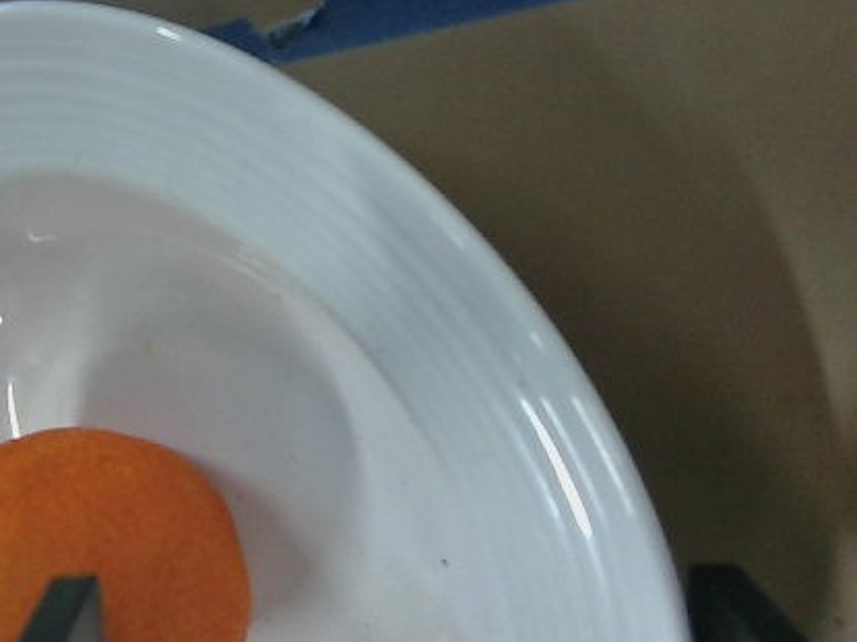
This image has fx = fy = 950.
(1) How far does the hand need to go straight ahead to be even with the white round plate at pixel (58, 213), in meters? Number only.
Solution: 0.032
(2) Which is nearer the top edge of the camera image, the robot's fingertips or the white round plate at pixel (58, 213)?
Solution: the white round plate at pixel (58, 213)
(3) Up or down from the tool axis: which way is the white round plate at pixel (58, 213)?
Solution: up
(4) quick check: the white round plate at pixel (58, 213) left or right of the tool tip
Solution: left
